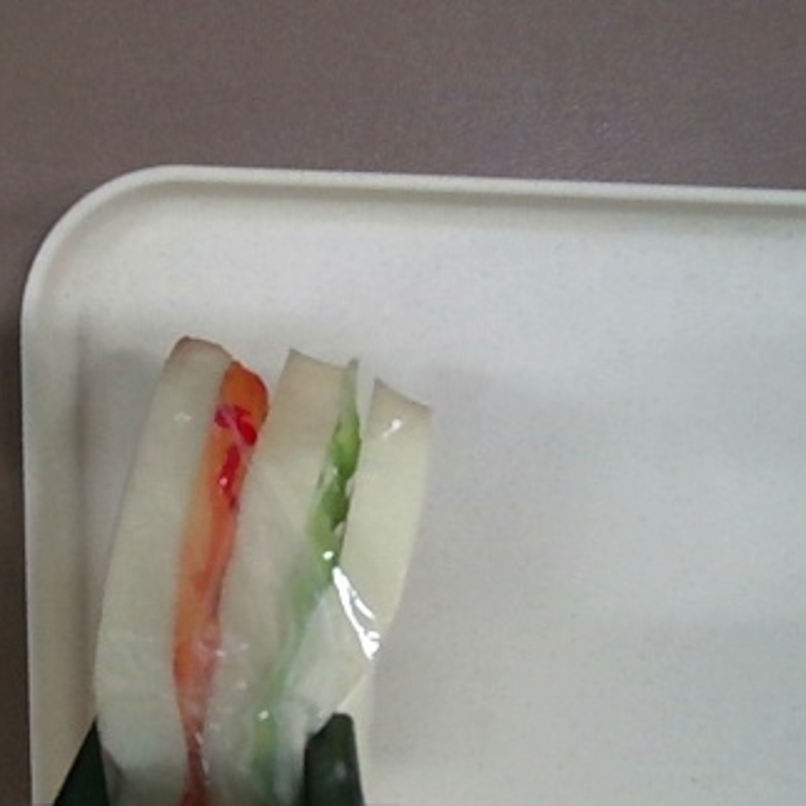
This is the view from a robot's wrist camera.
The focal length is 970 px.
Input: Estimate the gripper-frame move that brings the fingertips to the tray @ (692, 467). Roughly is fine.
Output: The gripper should go 11 cm right, 4 cm up and 7 cm forward.
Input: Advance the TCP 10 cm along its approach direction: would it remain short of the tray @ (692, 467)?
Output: no
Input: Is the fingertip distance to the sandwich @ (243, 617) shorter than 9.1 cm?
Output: yes
